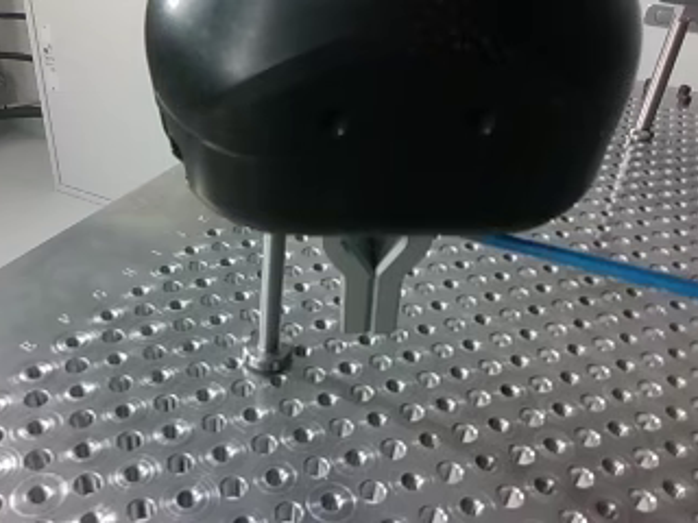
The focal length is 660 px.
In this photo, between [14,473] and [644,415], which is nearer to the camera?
[14,473]

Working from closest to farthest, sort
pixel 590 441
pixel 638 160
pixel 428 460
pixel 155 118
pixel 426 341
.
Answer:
pixel 428 460 < pixel 590 441 < pixel 426 341 < pixel 638 160 < pixel 155 118

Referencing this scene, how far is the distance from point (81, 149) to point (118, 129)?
0.496 feet

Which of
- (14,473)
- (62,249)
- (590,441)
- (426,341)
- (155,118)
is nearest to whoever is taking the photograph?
(14,473)

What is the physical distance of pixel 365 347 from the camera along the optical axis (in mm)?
276

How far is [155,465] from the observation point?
8.42 inches

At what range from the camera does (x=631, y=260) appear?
357 mm

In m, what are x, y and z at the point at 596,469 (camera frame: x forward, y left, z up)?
(0.235, -0.086, -0.073)

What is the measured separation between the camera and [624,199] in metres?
0.42

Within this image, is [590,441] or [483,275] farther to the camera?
[483,275]

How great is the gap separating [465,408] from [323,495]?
0.227 feet

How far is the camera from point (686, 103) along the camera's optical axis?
599 mm

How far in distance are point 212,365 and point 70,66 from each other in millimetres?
1465

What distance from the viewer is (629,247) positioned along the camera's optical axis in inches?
14.54

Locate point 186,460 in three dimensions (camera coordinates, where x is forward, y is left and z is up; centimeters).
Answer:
(21.8, 5.4, -6.7)

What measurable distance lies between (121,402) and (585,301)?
218 mm

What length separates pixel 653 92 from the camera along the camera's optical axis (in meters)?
0.51

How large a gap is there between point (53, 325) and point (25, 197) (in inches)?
63.66

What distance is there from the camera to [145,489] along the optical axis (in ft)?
0.68

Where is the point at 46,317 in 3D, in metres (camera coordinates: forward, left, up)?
(0.269, 0.125, -0.023)

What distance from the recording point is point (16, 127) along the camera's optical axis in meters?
2.01

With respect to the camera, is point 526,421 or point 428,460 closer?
point 428,460

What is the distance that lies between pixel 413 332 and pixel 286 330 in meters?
0.06
